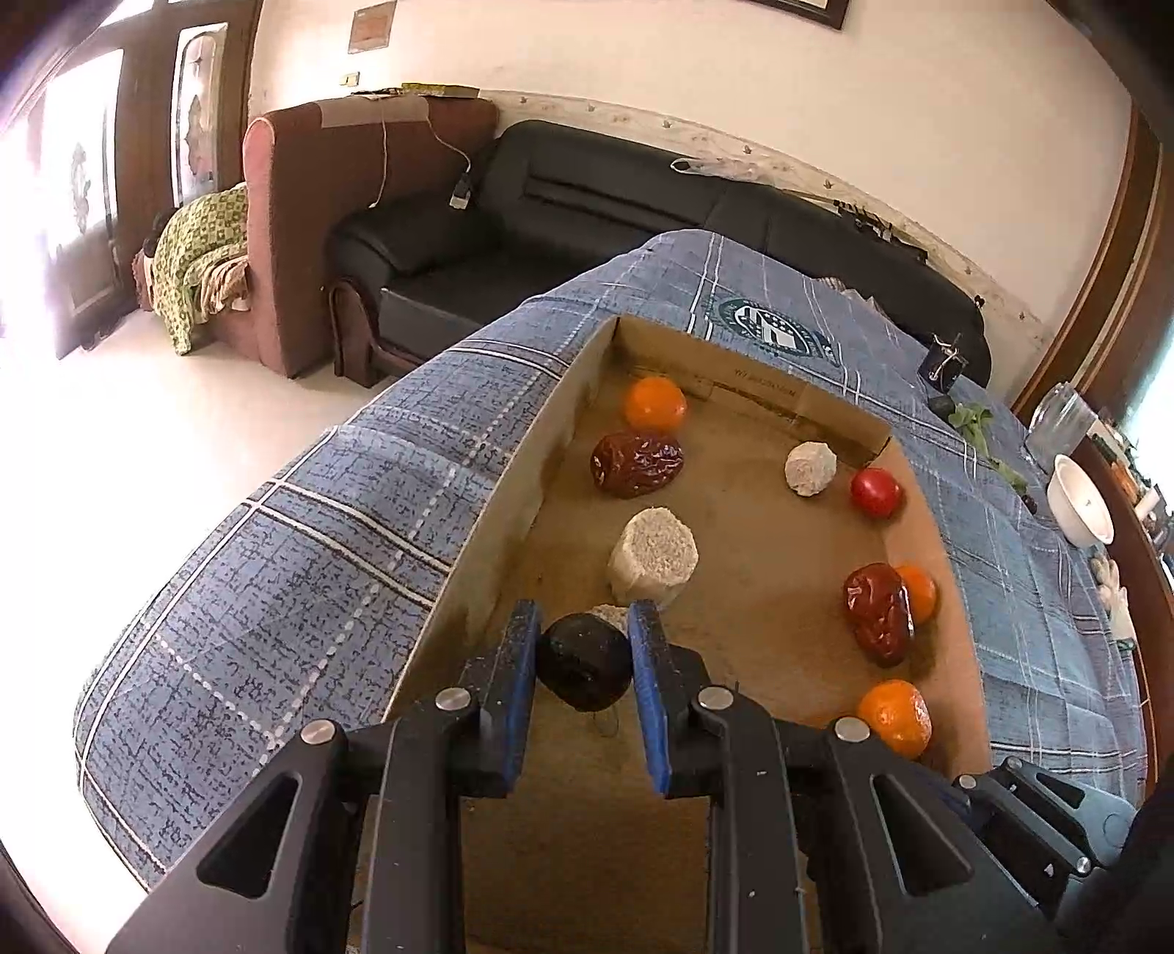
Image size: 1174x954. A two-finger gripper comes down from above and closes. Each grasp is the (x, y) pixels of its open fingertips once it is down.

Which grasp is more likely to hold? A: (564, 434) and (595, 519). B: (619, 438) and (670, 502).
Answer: B

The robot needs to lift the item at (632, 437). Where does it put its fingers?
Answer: [[601, 432], [638, 522]]

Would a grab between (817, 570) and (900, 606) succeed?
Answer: No

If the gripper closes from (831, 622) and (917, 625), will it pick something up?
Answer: No

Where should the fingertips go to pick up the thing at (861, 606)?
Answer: [[854, 568], [886, 685]]

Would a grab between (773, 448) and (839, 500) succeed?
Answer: Yes

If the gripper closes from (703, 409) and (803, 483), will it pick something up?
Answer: No

